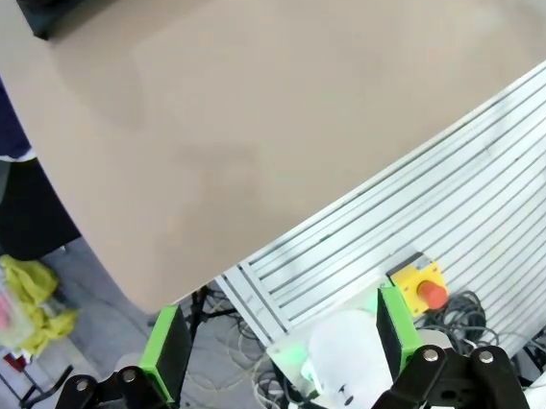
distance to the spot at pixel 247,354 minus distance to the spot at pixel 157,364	129 centimetres
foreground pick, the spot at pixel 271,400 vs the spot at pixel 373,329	the spot at pixel 373,329
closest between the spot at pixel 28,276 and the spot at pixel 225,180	the spot at pixel 225,180
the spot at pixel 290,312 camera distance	57 centimetres
